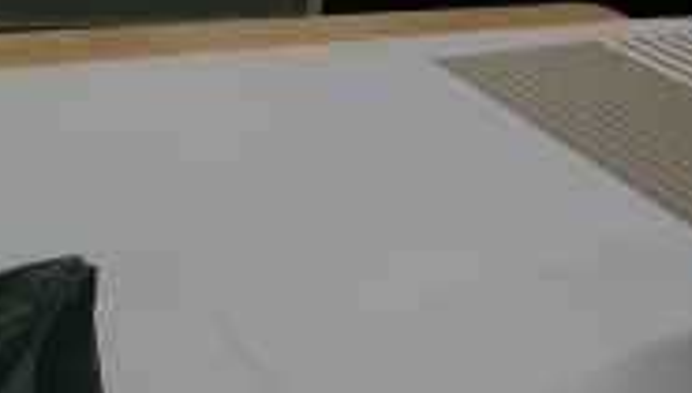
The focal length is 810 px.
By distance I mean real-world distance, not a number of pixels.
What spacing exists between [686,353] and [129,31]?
0.37 meters

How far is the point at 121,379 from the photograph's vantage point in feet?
0.77

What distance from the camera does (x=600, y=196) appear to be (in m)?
0.37

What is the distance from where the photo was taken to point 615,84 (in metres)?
0.50

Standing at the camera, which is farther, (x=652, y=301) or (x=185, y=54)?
(x=185, y=54)

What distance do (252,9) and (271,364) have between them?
5.375 ft

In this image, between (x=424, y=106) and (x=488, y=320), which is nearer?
(x=488, y=320)

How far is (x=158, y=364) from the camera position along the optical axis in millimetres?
242

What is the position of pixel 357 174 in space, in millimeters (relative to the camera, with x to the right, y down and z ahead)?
(6, -10, 360)

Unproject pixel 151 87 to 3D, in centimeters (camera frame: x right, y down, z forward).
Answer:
(-9.4, -5.2, 41.0)

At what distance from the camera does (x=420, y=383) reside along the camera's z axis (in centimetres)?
24.7

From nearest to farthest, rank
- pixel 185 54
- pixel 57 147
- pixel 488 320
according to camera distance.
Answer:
pixel 488 320, pixel 57 147, pixel 185 54

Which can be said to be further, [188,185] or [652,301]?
[188,185]

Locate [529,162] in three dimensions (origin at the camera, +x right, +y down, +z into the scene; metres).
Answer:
(0.089, -0.016, 0.391)

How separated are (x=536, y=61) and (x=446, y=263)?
25.1 cm

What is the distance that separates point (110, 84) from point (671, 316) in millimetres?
279

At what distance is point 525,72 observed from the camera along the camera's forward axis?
494mm

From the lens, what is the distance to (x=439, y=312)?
279 mm

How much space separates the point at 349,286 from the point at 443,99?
187mm

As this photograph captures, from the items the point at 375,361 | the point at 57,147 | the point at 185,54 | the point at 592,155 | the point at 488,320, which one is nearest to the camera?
the point at 375,361

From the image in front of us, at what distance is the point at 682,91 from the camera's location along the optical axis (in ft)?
1.65

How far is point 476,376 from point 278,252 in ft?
0.29

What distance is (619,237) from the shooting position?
0.34 metres
